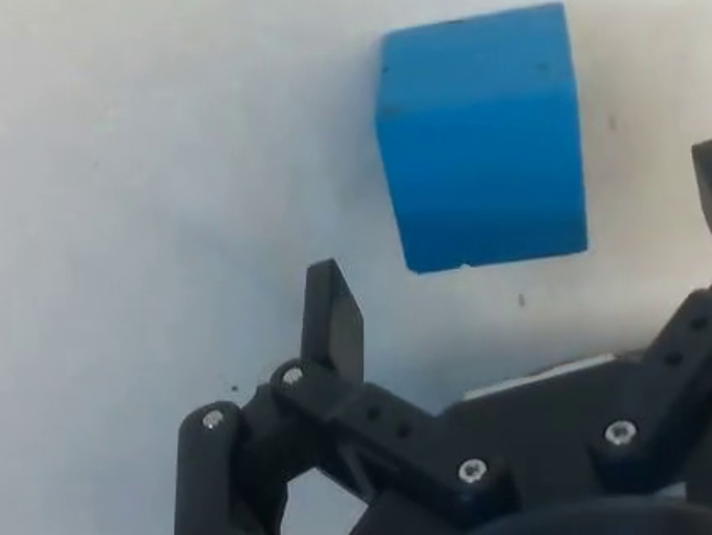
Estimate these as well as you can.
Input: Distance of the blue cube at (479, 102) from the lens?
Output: approximately 25 cm
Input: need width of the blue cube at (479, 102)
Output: approximately 5 cm
